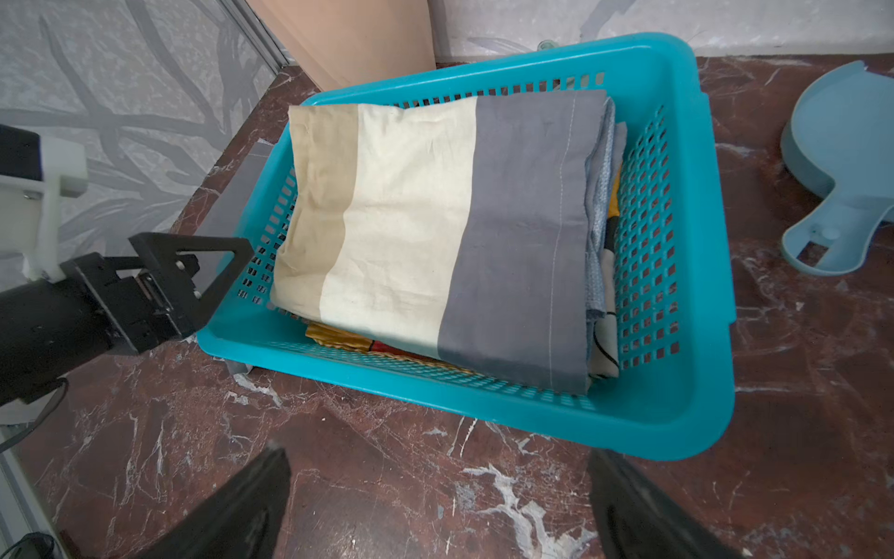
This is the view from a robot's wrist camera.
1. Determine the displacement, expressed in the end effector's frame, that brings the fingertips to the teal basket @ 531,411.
1.9 in to the right, 1.6 in down and 2.2 in forward
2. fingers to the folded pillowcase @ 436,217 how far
~8.4 in
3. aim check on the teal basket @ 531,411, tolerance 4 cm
no
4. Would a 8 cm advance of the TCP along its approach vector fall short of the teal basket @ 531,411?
no
